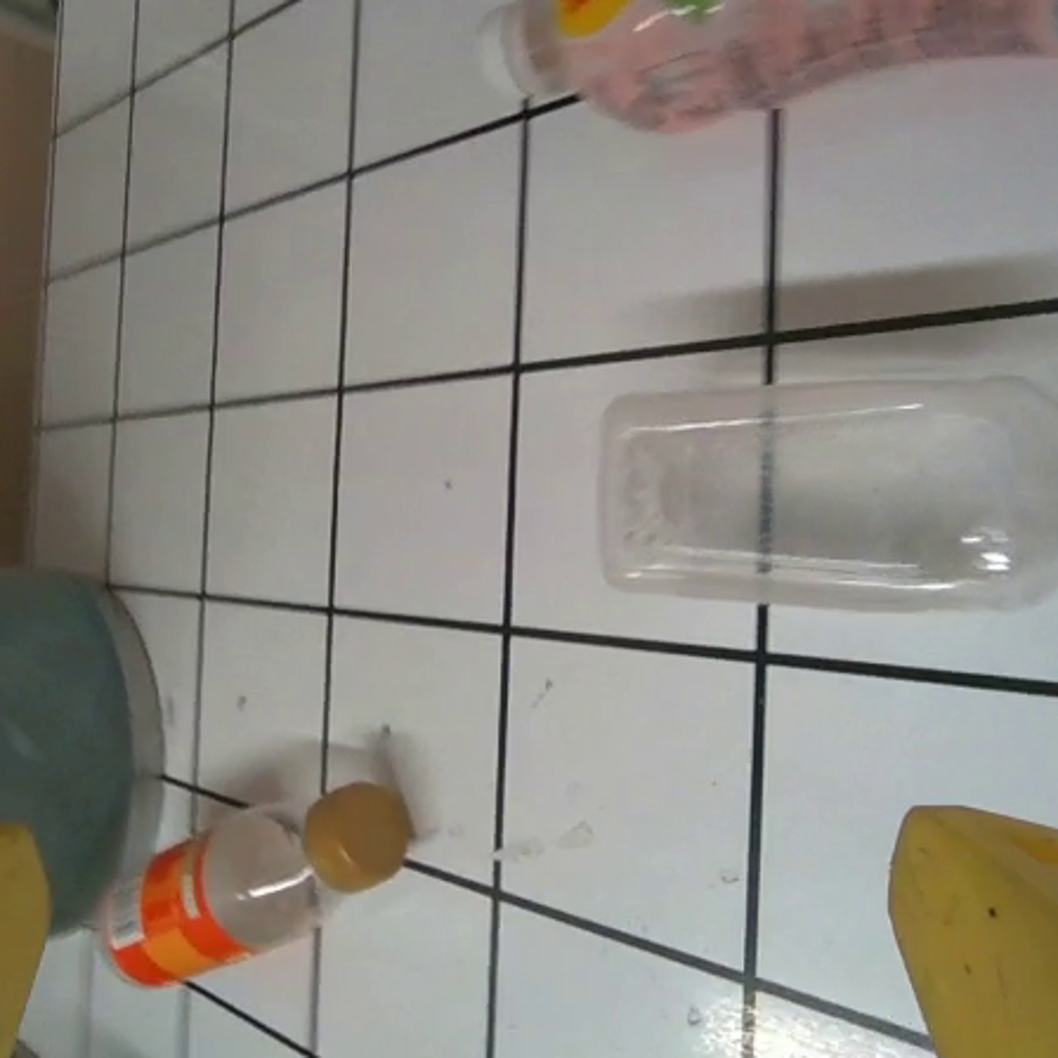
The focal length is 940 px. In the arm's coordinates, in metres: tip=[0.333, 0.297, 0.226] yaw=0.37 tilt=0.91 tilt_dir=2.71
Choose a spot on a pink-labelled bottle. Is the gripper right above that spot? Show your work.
Pink-labelled bottle: at (674, 38)
Spot straight below the gripper: (992, 723)
Gap right in the picture ≈ -0.045 m
Gap up in the picture ≈ 0.188 m
Picture right, in the arm's axes = (cos(yaw), sin(yaw)) = (cos(0.37), sin(0.37)) = (0.932, 0.362)
Picture up, in the arm's axes = (-sin(yaw), cos(yaw)) = (-0.362, 0.932)
Move = gap right · picture right + gap up · picture up = -0.045 · (0.932, 0.362) + 0.188 · (-0.362, 0.932) = (-0.110, 0.159) m
Target = tip + move = (0.333, 0.297) + (-0.110, 0.159) = (0.223, 0.456) m
Length of the move = √((-0.110)² + 0.159²) = 0.193 m
Lined up (within 0.02 m)? 0.193 ≥ 0.02, so no
